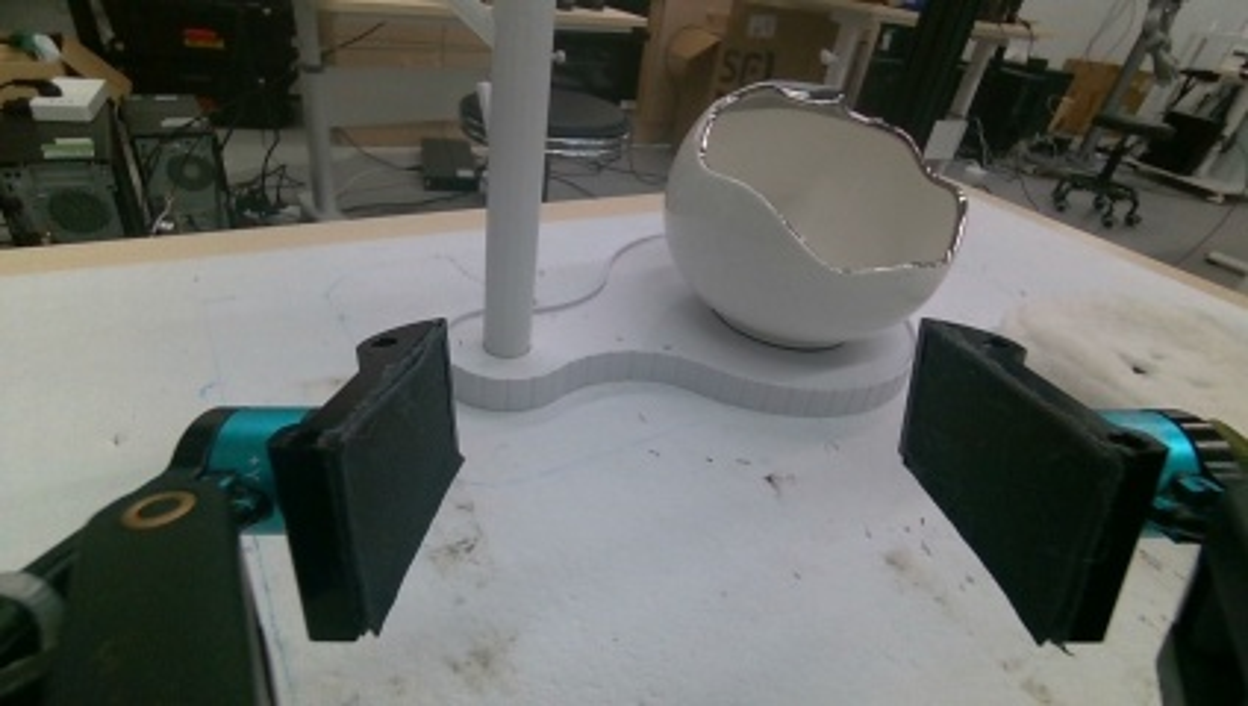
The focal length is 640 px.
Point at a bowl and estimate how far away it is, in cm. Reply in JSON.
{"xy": [813, 213], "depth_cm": 35.4}
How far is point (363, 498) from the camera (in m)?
0.071
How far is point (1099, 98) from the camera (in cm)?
371.7
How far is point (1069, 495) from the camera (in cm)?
7.0
